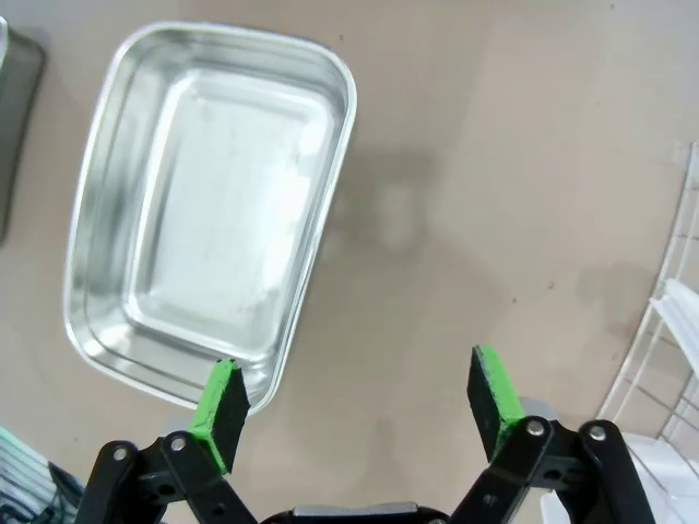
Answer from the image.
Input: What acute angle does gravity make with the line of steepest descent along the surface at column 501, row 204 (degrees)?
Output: 90
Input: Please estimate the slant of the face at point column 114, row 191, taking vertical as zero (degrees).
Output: 10
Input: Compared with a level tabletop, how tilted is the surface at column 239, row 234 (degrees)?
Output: 0
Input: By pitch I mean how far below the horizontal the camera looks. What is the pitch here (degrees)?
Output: 81
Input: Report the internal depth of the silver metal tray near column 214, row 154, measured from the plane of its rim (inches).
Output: 2
